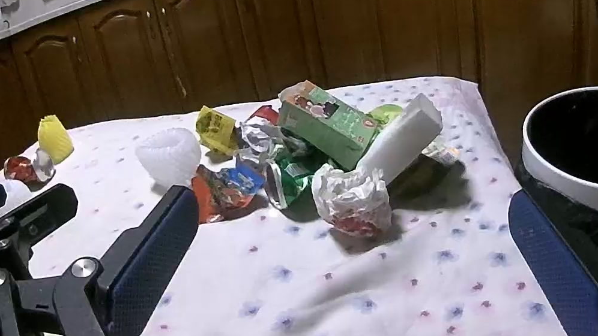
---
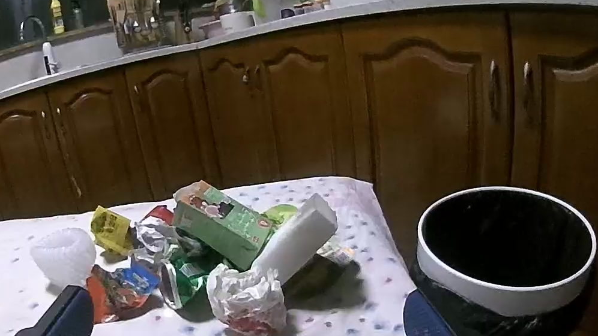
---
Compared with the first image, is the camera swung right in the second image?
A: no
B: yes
B: yes
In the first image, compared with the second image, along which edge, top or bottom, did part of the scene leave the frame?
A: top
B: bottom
A: top
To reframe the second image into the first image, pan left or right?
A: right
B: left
B: left
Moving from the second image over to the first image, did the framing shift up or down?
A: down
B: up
A: down
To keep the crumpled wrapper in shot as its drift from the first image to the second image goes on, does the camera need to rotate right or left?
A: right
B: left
B: left
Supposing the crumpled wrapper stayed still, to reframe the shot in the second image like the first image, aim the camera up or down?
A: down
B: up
A: down
